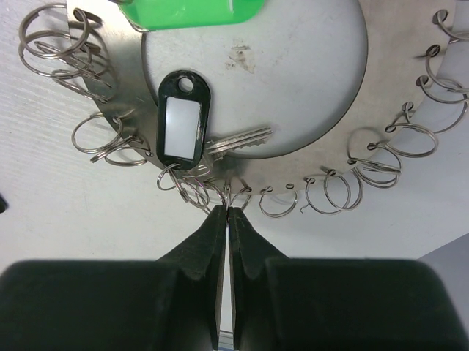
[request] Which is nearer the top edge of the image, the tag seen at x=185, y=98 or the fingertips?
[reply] The tag seen at x=185, y=98
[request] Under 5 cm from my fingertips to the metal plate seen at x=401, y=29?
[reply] No
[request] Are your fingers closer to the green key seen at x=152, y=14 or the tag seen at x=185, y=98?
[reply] The tag
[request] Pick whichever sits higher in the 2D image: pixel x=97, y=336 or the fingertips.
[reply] The fingertips
